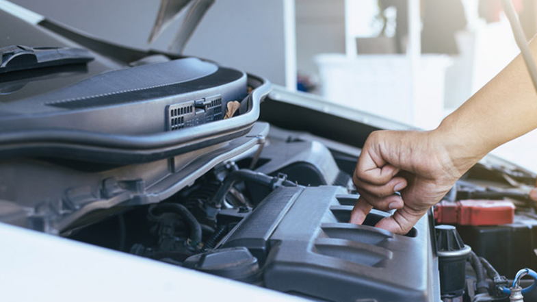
the depth at the plastic engine cover at (338,253)?
Roughly 150 cm

